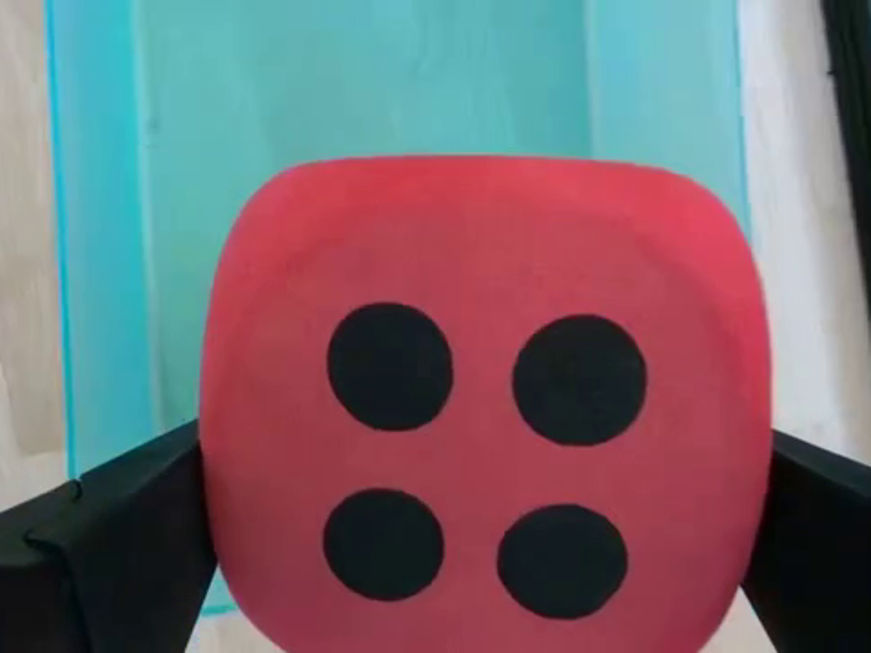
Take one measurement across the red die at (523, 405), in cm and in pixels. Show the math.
Real size ≈ 7.2 cm
Edges: (202, 405), (768, 405)
Size in the image = 768 − 202 = 566 px
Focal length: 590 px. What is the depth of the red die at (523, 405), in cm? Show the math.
Distance from the camera = focal length × real size ÷ size in the image = 590 × 7.2 ÷ 566 = 7.5 cm
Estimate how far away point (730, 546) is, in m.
0.076
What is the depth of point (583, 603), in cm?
7.6
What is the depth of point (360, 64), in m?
0.213
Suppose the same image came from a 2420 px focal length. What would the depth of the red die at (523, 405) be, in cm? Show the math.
Distance from the camera = focal length × real size ÷ size in the image = 2420 × 7.2 ÷ 566 = 30.8 cm
